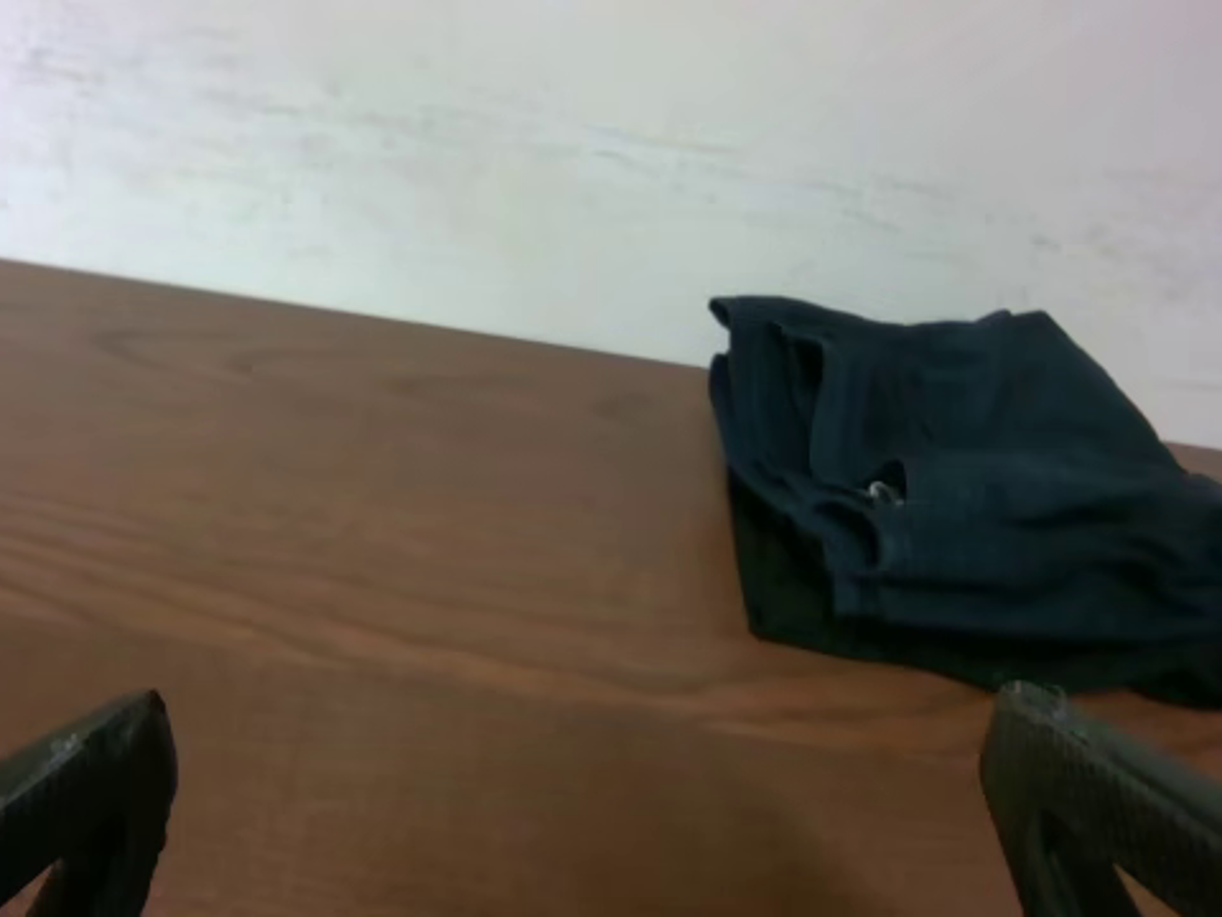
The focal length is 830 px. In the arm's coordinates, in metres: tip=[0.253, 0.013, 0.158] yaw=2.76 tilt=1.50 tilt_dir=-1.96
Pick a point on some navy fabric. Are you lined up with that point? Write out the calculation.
Navy fabric: pixel (989, 543)
Going straight down, the gripper lands: below the image
Error right in the image ≈ 0.184 m
Error up in the image ≈ 0.218 m
Image right, in the arm's axes = (cos(yaw), sin(yaw)) = (cos(2.76), sin(2.76)) = (-0.928, 0.372)
Image up, in the arm's axes = (-sin(yaw), cos(yaw)) = (-0.372, -0.928)
Move = error right × image right + error up × image up = 0.184 × (-0.928, 0.372) + 0.218 × (-0.372, -0.928) = (-0.252, -0.134) m
Target = tip + move = (0.253, 0.013) + (-0.252, -0.134) = (0.001, -0.121) m
Distance to move = √((-0.252)² + (-0.134)²) = 0.285 m
Lined up (within 0.02 m)? 0.285 ≥ 0.02, so no
